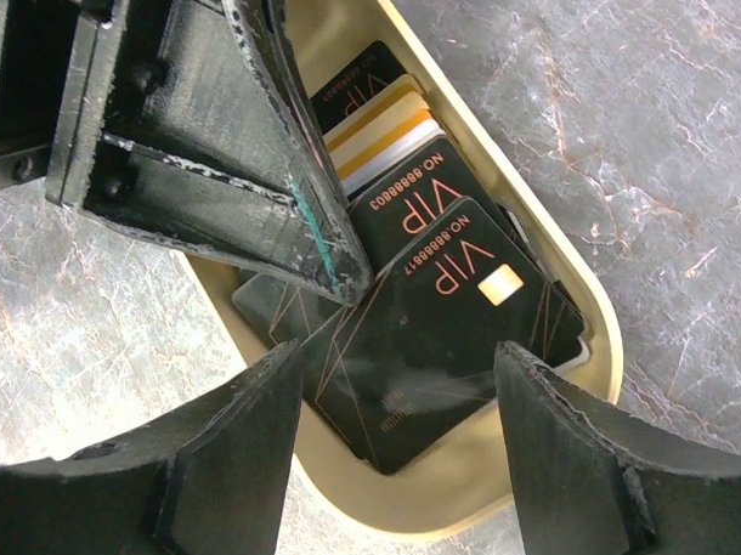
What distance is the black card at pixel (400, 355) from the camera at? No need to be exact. Maybe 17 centimetres.
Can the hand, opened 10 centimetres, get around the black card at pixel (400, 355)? Yes.
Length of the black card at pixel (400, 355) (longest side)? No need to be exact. I make the black card at pixel (400, 355) about 8 centimetres.
